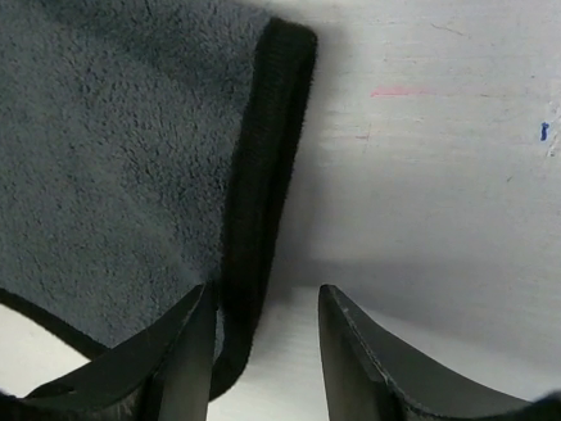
range to point x=324, y=245:
146mm
farther target (point x=258, y=36, point x=104, y=236):
point x=104, y=236
depth at point x=150, y=63:
135mm
range to point x=208, y=232:
146mm
distance from point x=484, y=340 to point x=324, y=245:
52mm
point x=150, y=63 → point x=208, y=232 length:
49mm
